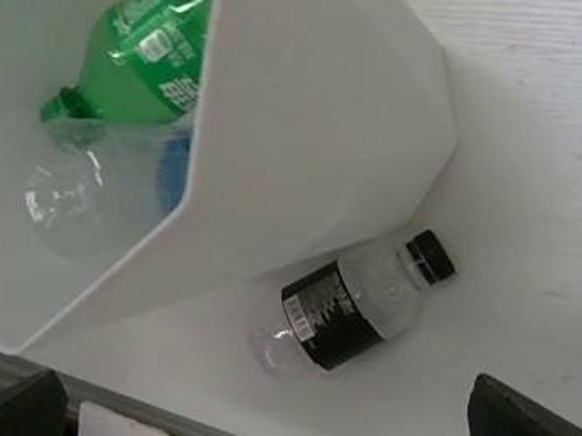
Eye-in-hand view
If the image is cropped to the columns between its right edge and the plain bottle @ [357, 301]'s center, is the green bottle @ [141, 72]'s center inside the crop?
Answer: no
If the goal is to get the green bottle @ [141, 72] farther from the photo's vertical midline, should I tap its right or left side?
Answer: right
Suppose the image is rotated 180 degrees. Which of the green bottle @ [141, 72] or the plain bottle @ [357, 301] would end up nearer the top edge?
Answer: the plain bottle
